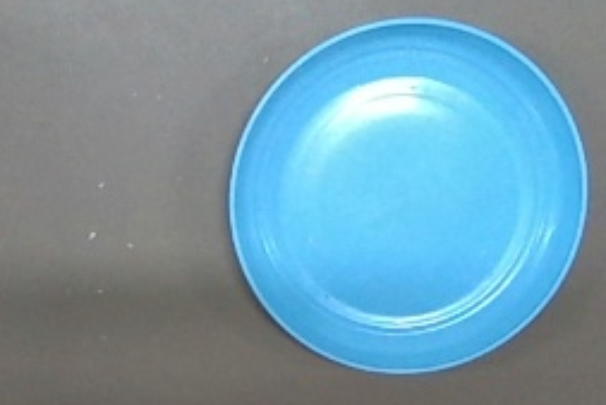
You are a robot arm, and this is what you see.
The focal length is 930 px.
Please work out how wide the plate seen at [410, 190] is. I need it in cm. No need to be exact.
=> 20 cm.
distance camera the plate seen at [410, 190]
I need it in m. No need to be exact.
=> 0.53 m.
